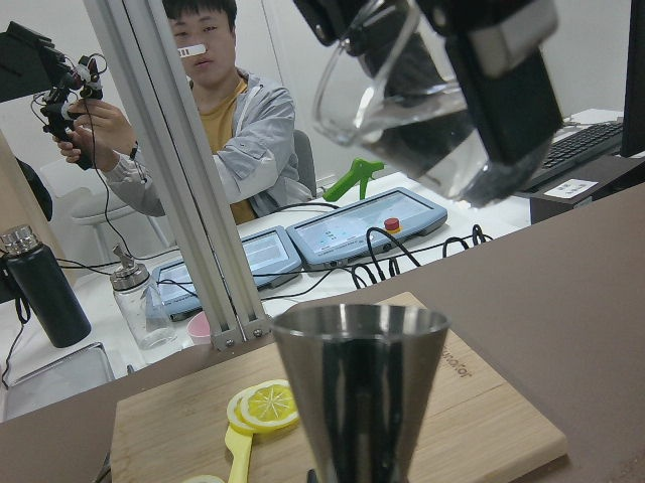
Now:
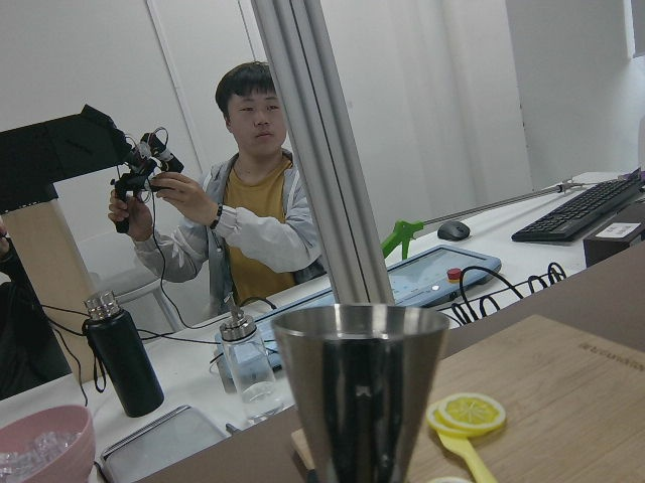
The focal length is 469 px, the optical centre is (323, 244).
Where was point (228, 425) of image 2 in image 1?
[129, 366]
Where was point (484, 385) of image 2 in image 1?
hidden
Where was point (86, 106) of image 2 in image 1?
[12, 24]
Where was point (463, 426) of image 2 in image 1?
[252, 421]
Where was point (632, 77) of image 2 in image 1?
out of view
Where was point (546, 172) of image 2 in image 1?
[563, 102]
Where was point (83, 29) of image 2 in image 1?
out of view
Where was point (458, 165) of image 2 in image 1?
hidden
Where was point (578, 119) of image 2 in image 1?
[609, 41]
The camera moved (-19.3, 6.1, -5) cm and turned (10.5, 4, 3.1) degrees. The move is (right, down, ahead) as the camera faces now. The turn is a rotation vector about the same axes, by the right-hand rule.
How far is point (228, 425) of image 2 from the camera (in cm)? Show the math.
Match in image 1: (129, 366)
Lens distortion: small
Corrected for the turn = (129, 366) rotated by (-10.5, -4, -3.1) degrees = (84, 482)
Parallax in x = 84 - 228 = -144 px
Pixels from centre = 84 - 323 = -239 px
Depth = (focal length * move right - pixels from centre * move ahead) / parallax = (469 * (-19.3) - (-239) * (-5)) / (-144) = (-9051.7 - 1195) / (-144) = -10246.7 / (-144) = 71.2 cm
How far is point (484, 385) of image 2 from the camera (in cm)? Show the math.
Match in image 1: hidden, so can't triangulate
Estimated depth ~ 46.6 cm
